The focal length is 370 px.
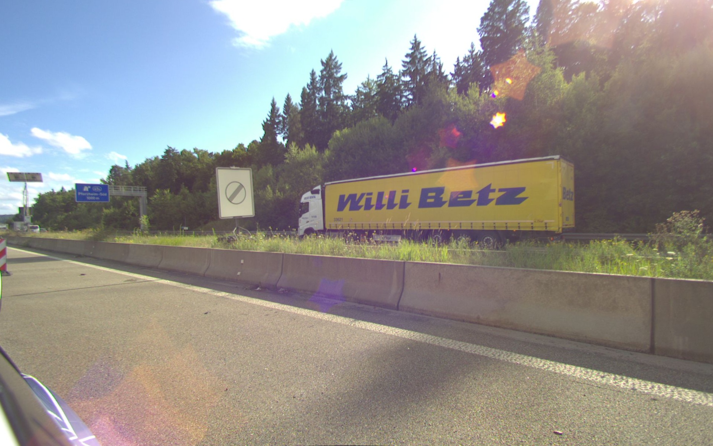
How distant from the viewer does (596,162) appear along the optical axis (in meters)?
14.1

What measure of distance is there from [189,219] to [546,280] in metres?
62.4

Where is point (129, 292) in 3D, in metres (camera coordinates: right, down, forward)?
(-5.22, 1.61, 8.72)

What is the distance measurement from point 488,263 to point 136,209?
8493 centimetres

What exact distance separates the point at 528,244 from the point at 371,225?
14.6 meters

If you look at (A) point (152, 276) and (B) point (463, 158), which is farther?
(B) point (463, 158)

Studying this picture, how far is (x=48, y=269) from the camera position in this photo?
1431cm

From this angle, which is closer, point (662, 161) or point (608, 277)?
point (608, 277)

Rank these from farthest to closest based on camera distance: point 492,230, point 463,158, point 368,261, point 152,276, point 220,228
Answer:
point 220,228, point 463,158, point 492,230, point 152,276, point 368,261

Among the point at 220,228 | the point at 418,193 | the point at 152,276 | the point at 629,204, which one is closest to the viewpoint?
the point at 152,276

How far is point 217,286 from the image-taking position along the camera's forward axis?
9434 millimetres

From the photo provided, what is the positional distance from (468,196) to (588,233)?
17.1 ft

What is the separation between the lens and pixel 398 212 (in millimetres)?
20094

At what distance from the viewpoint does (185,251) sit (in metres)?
12.4

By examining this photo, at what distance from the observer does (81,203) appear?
2416 inches

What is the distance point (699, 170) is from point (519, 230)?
10990 millimetres

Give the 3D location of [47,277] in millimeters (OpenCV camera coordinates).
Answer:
(-9614, 1723, 11725)

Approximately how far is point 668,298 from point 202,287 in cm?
893

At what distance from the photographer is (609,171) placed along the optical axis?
45.5 feet

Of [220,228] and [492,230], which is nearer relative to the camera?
[492,230]

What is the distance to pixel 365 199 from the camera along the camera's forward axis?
21.6m

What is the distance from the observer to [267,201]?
4242cm

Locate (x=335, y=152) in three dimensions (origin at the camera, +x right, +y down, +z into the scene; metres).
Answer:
(-1.53, -6.72, 37.19)
